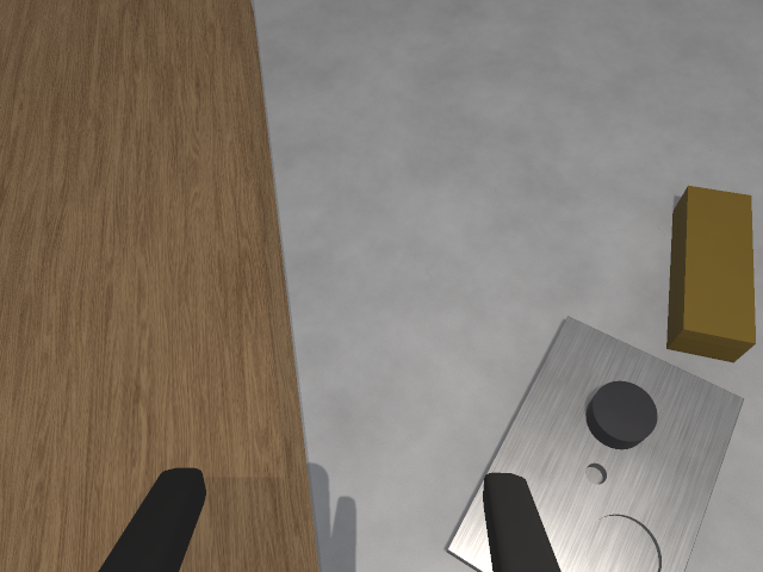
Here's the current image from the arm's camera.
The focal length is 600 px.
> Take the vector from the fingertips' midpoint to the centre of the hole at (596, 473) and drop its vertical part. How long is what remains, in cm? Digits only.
13.5
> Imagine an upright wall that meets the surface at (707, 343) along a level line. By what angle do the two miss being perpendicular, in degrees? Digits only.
90
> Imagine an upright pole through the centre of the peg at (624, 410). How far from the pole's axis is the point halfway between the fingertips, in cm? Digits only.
16.8
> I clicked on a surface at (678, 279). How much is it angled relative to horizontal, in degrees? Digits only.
90
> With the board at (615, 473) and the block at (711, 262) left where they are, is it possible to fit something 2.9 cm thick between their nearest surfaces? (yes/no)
No
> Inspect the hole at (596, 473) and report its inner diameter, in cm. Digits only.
1.3
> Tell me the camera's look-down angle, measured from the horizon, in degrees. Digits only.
60
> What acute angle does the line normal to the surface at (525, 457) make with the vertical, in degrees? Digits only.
0
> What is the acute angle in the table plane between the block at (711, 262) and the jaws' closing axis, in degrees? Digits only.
76
